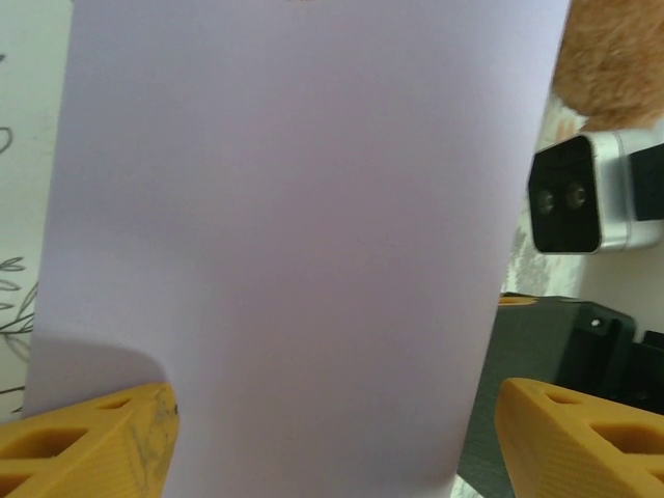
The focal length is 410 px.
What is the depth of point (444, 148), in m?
0.086
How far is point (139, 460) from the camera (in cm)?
7.8
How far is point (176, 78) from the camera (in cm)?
7.6
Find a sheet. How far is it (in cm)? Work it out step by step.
Position in the image: (289, 239)
Opposite edges: (49, 208), (507, 267)
Span in pixels = sqrt((507 - 49)**2 + (267 - 208)**2) = 462 px
Real span ~ 9.5 cm
Depth = focal length * real span / span in pixels = 410 * 9.5 / 462 = 8.4 cm
